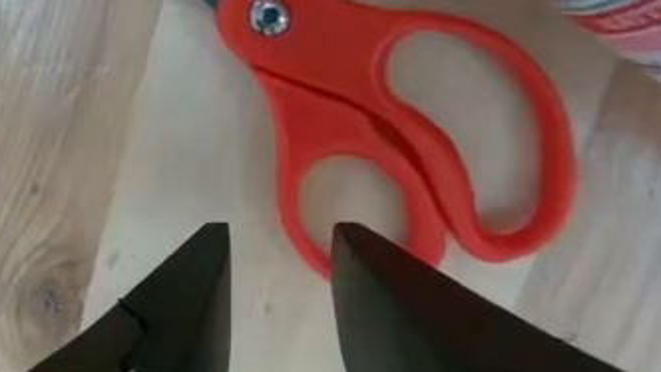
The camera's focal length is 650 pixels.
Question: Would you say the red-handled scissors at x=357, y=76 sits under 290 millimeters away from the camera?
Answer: yes

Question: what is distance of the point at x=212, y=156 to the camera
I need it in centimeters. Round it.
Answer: 12 centimeters

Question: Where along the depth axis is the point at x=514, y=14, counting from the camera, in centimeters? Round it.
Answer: 13 centimeters

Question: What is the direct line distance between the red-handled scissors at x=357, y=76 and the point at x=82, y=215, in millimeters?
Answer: 58 millimeters

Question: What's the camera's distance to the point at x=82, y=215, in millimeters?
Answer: 119 millimeters

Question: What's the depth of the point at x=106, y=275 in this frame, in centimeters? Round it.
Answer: 12 centimeters

